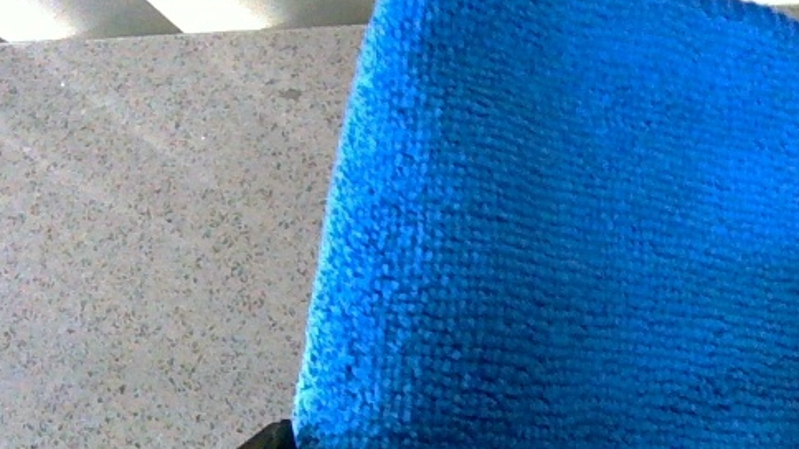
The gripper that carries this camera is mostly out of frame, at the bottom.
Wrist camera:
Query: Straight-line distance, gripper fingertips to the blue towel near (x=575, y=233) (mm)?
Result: around 34 mm
